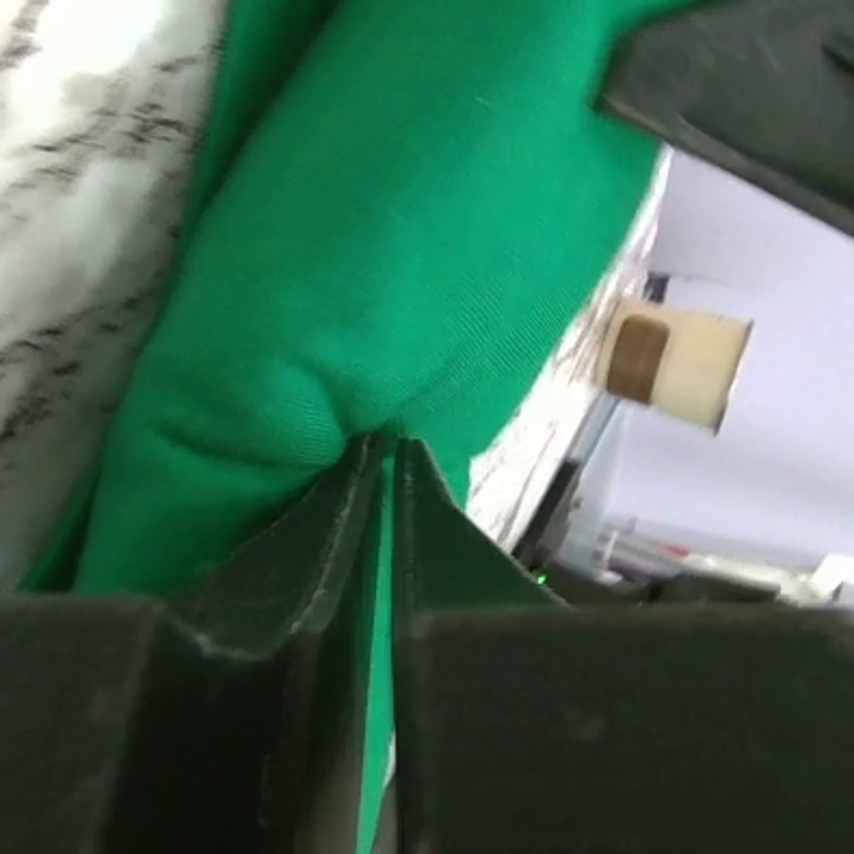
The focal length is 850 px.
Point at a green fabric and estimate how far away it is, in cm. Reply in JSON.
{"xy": [414, 219], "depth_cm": 12.3}
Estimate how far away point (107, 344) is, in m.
0.13
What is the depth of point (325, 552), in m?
0.09
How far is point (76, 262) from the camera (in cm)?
11.5
